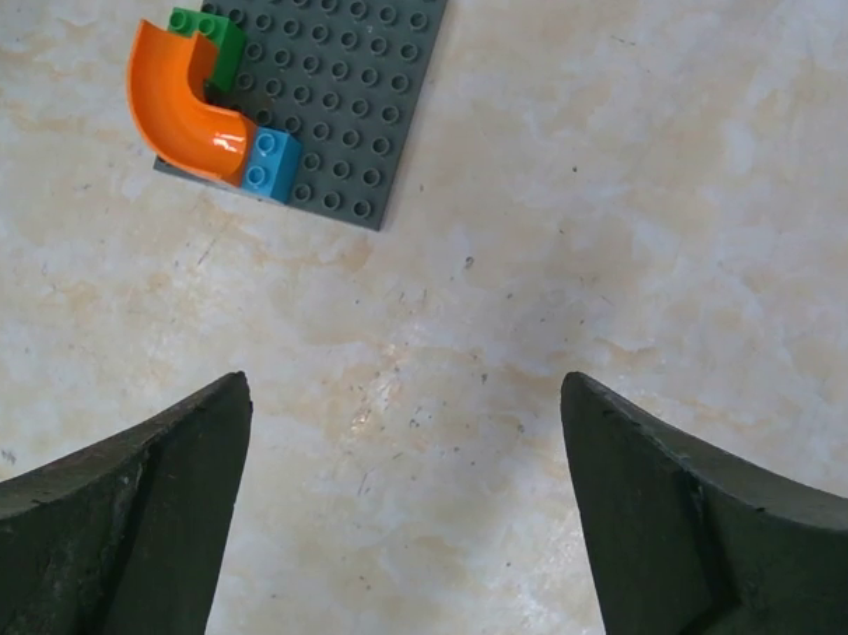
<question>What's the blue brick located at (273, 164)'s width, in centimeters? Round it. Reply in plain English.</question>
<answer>The breadth of the blue brick located at (273, 164) is about 2 cm.</answer>
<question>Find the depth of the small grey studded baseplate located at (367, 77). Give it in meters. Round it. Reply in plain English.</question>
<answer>The distance from the camera to the small grey studded baseplate located at (367, 77) is 0.30 m.</answer>
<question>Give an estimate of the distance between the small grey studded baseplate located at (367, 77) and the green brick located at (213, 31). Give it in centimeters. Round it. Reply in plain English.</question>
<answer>The distance of the small grey studded baseplate located at (367, 77) from the green brick located at (213, 31) is about 8 cm.</answer>
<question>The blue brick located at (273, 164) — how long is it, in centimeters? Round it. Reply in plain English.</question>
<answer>The true length of the blue brick located at (273, 164), not its pixel size, is 3 cm.</answer>
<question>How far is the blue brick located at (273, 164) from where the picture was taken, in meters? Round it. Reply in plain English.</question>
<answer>Measured from the camera, the blue brick located at (273, 164) is 0.29 m away.</answer>
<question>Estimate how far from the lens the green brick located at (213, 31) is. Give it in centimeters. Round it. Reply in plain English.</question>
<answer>The camera is separated from the green brick located at (213, 31) by 29 cm.</answer>
